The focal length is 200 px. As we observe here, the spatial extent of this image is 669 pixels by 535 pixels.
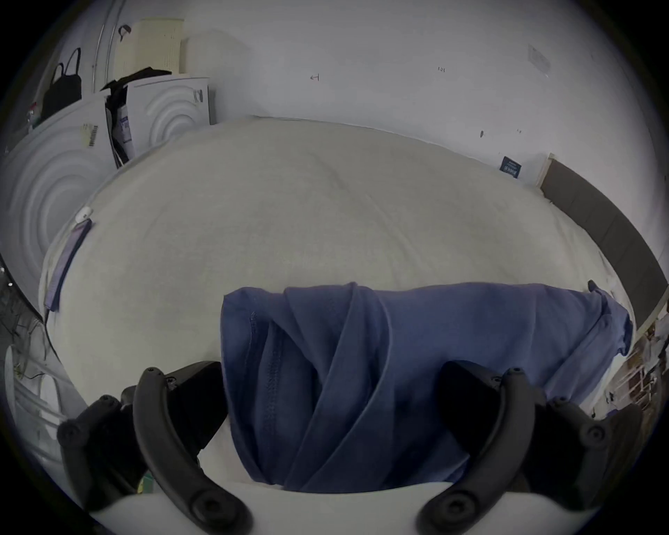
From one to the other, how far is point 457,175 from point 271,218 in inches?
17.51

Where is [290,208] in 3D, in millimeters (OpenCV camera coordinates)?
(-44, -59, 189)

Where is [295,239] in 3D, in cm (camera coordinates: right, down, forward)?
(-3.3, -2.4, 15.9)

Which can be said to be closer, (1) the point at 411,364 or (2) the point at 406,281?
(1) the point at 411,364

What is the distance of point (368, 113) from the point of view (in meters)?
0.836

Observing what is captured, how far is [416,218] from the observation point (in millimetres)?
203

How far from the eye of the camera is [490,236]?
0.684 feet

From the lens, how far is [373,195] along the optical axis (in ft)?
0.736

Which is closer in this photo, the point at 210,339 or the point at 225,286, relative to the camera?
the point at 210,339

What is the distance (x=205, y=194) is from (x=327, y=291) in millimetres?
218

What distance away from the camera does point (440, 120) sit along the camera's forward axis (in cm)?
78.9

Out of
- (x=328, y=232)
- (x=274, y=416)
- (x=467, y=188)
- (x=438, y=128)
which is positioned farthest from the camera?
(x=438, y=128)

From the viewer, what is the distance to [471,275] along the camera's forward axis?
153 millimetres

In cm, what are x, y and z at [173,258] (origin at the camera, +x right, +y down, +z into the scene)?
(-14.0, -0.8, 13.5)

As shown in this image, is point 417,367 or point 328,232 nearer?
point 417,367

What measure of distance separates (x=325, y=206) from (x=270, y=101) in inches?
44.82

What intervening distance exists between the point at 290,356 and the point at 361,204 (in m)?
0.173

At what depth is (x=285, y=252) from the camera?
149 mm

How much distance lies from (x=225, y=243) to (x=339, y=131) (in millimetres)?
596

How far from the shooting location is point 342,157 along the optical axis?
317 mm

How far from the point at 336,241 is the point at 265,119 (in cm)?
91.0

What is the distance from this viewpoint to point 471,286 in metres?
0.116

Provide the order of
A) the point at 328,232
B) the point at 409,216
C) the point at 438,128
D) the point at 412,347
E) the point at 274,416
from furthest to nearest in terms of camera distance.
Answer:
the point at 438,128 > the point at 409,216 > the point at 328,232 > the point at 412,347 > the point at 274,416
